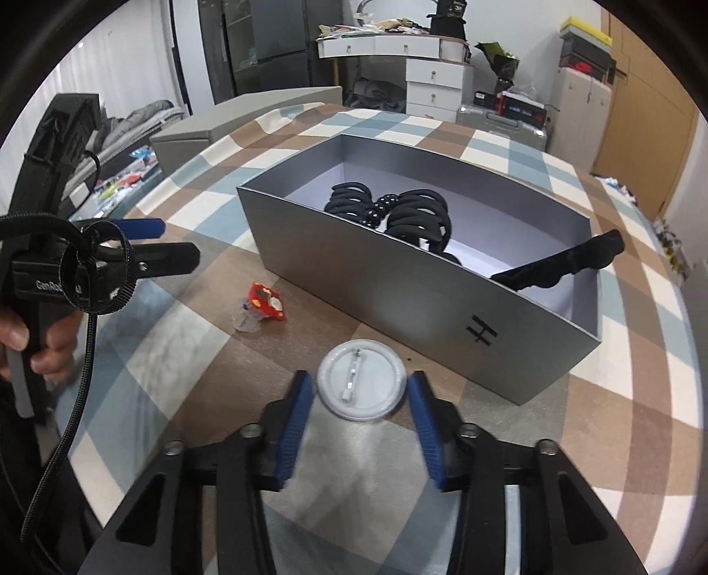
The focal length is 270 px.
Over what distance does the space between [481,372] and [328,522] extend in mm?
98

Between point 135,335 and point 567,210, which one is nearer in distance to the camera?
point 567,210

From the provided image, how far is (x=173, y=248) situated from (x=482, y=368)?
0.170 meters

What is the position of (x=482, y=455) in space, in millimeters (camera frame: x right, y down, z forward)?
(34, 42, 64)

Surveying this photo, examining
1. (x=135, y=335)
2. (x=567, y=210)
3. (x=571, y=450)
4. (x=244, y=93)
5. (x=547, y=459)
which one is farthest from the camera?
(x=244, y=93)

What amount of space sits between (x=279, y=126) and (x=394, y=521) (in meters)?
0.546

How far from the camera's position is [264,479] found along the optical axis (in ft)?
0.197

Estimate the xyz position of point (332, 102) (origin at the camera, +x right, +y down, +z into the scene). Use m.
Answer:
(-0.066, -0.472, 0.497)

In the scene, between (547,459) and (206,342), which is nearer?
(547,459)

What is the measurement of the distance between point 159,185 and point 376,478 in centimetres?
41.5

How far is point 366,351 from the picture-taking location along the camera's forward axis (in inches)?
5.36

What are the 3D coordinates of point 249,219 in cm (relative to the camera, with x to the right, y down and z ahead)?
(-6.5, -5.1, 14.2)

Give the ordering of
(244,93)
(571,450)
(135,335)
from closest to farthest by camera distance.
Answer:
(571,450), (135,335), (244,93)

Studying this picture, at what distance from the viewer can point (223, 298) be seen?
16.4cm

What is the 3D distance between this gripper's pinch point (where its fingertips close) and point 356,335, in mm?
27

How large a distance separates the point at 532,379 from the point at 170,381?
190mm

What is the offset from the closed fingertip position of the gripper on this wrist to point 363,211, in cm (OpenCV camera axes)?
(0.0, -8.8, 1.2)

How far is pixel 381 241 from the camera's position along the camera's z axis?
0.098 meters

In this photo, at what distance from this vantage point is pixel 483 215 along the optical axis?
160 mm

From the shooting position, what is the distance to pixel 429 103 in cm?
123.8

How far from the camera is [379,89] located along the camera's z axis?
1.467 metres

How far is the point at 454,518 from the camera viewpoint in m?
0.087

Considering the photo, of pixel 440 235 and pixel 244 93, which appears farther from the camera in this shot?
pixel 244 93

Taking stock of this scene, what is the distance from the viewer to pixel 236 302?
0.162 metres

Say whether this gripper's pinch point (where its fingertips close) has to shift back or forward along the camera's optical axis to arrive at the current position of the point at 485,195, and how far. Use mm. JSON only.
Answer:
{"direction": "forward", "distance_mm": 20}

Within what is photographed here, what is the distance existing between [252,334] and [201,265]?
0.288 feet

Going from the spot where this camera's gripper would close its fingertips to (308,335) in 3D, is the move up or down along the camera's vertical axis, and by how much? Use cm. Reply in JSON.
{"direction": "up", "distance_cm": 2.1}
